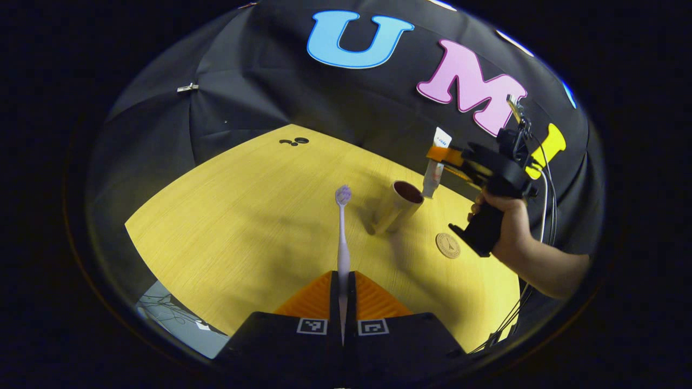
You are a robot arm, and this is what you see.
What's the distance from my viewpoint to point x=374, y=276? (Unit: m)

Somewhere near 0.270 m.

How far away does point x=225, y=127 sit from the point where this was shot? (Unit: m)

0.520 m.

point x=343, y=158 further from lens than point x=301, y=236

Yes.

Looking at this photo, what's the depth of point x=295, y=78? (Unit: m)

Point x=295, y=78 sits about 0.457 m away.

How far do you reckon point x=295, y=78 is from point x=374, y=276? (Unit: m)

It's about 0.704 m.

